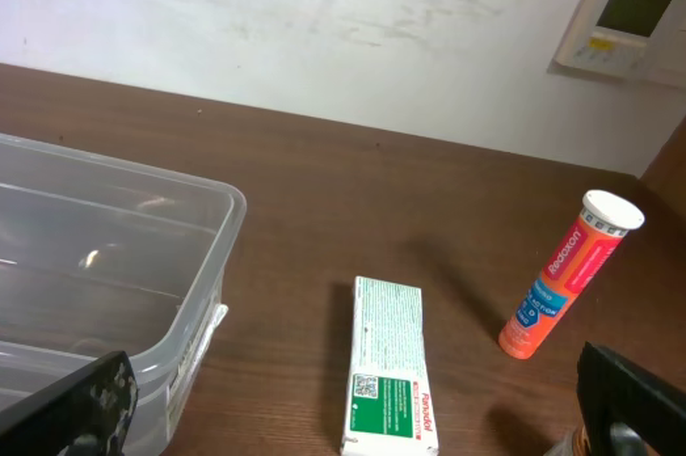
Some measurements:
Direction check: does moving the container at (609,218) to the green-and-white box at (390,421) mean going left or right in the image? left
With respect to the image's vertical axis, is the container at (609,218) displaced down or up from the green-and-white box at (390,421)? up
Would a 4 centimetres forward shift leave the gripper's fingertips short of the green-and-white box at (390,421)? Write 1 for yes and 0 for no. 1
